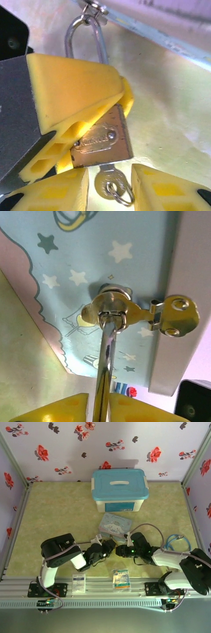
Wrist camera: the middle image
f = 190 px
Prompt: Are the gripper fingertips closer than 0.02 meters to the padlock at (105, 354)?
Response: no

